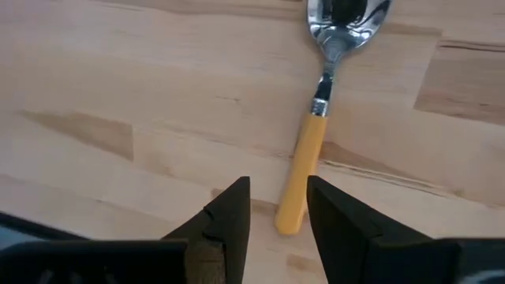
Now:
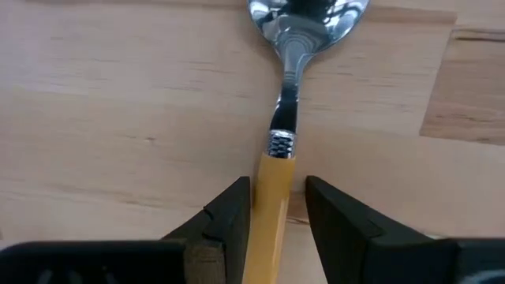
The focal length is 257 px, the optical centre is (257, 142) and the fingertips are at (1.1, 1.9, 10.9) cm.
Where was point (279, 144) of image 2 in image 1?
[318, 107]
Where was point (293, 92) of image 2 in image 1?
[328, 75]
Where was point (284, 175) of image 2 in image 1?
[319, 128]
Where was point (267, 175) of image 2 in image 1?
[307, 127]
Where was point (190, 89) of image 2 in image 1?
[263, 69]
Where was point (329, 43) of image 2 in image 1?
[356, 46]
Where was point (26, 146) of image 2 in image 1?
[156, 99]
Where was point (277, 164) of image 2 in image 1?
[315, 120]
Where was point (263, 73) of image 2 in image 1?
[312, 62]
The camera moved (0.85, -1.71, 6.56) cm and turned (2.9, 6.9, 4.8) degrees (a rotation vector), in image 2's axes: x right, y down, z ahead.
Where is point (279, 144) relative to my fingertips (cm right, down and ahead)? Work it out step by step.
In image 1: (318, 107)
Lens distortion: small
Without the rotation = (318, 107) rotated by (-2.9, -6.9, -4.8) degrees = (283, 117)
Parallax in y = 117 - 144 = -27 px
Pixels from centre = 117 - 142 = -25 px
Depth = (focal length × move down - pixels from centre × move ahead) / parallax = (257 × (-1.71) - (-25) × 6.56) / (-27) = (-439.47 - (-164)) / (-27) = -275.47 / (-27) = 10.2 cm
Right of the camera = (x - centre x) × depth / focal length = (279 - 257) × 10.2 / 257 = 0.9 cm
Down from the camera = (y - centre y) × depth / focal length = (144 - 142) × 10.2 / 257 = 0.1 cm
From the fingertips = (right, down, depth) - fingertips = (0.9, 0.1, 10.2) - (1.1, 1.9, 10.9) = (-0.2, -1.8, -0.7) cm
Between the fingers? no
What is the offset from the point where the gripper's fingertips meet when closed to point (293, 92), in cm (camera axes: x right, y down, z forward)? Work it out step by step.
In image 1: (328, 75)
Lens distortion: small
Without the rotation = (328, 75) rotated by (-2.9, -6.9, -4.8) degrees = (290, 86)
Parallax in y = 86 - 92 = -6 px, too small to triangulate
Estimated depth ≈ 9.8 cm
Right of the camera = (x - centre x) × depth / focal length = (293 - 257) × 9.8 / 257 = 1.4 cm
Down from the camera = (y - centre y) × depth / focal length = (92 - 142) × 9.8 / 257 = -1.9 cm
From the fingertips = (right, down, depth) - fingertips = (1.4, -1.9, 9.8) - (1.1, 1.9, 10.9) = (0.3, -3.8, -1.1) cm
Between the fingers? no
